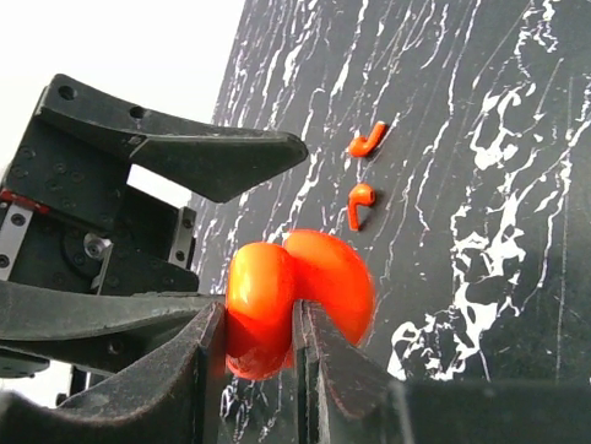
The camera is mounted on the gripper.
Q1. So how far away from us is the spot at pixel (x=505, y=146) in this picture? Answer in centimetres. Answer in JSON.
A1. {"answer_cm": 24.3}

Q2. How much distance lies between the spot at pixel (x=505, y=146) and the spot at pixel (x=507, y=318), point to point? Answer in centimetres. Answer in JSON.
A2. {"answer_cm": 8.5}

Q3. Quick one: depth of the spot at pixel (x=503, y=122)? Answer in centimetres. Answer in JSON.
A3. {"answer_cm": 24.9}

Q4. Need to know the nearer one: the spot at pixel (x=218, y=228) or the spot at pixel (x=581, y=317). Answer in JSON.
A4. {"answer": "spot at pixel (x=581, y=317)"}

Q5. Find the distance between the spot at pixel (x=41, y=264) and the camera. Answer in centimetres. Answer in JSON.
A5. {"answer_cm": 21.4}

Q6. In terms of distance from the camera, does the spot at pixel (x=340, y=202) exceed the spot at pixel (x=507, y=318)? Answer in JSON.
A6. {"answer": true}

